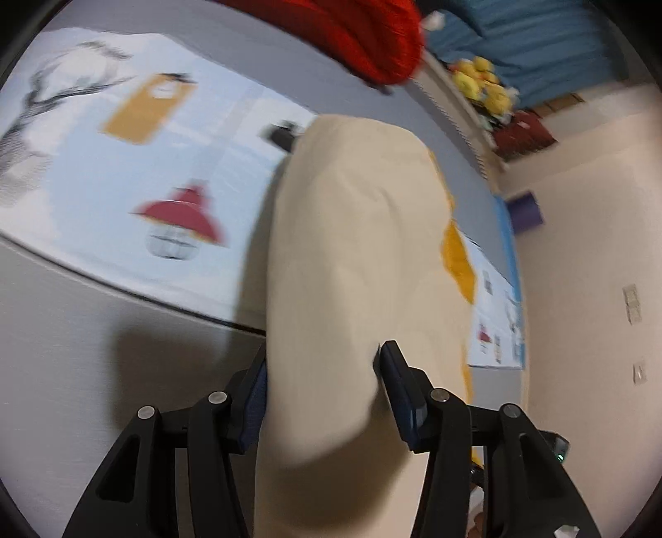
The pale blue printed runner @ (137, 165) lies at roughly 7 inches from the camera.
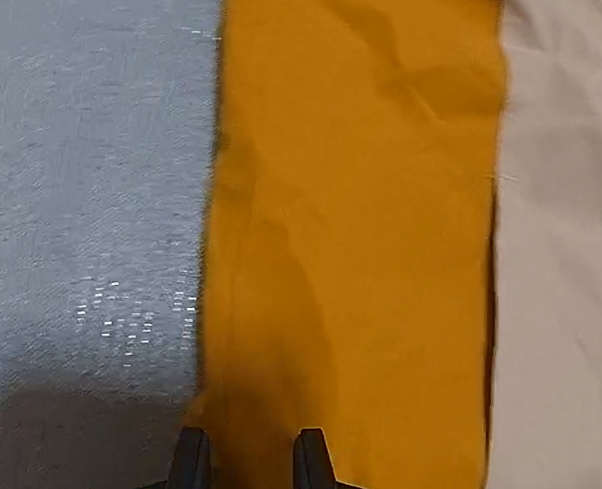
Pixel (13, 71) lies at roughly 7 inches from the camera.
